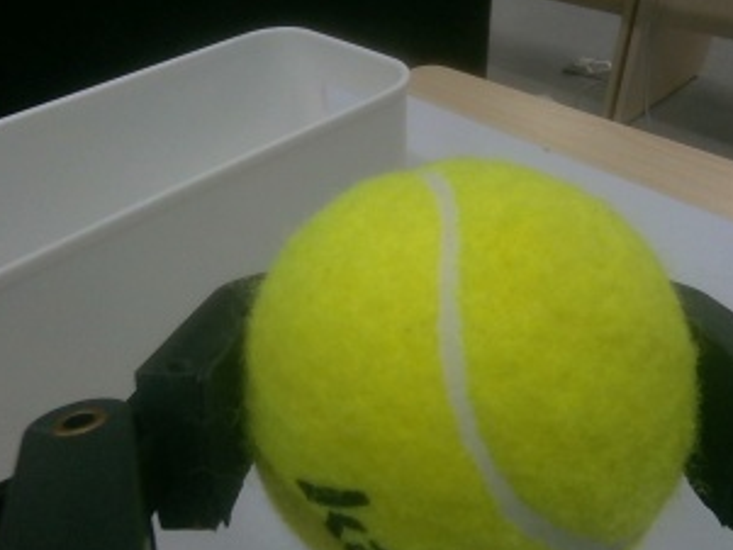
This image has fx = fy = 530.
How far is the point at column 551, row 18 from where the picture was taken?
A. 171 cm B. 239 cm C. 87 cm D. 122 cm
B. 239 cm
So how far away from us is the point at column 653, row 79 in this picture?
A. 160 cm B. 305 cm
A. 160 cm
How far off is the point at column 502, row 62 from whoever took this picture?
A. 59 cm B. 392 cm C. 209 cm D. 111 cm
C. 209 cm
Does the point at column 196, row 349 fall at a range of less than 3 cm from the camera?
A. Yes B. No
B. No
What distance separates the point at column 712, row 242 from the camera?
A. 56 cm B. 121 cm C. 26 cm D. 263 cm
C. 26 cm
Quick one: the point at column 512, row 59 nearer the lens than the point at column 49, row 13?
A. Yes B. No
B. No
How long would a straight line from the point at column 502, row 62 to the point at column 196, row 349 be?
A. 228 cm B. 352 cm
A. 228 cm
